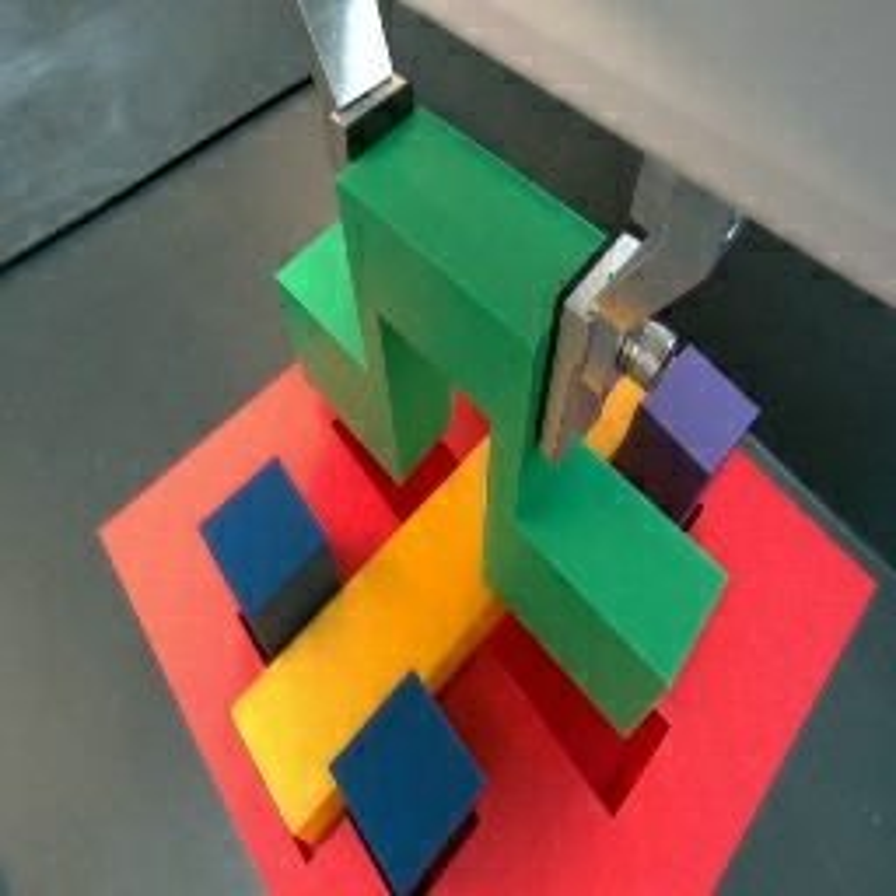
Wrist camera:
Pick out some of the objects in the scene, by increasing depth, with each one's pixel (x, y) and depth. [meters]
- blue block: [407, 778]; 0.141 m
- blue block: [271, 547]; 0.168 m
- purple block: [687, 428]; 0.186 m
- yellow block: [421, 603]; 0.187 m
- red board: [792, 600]; 0.219 m

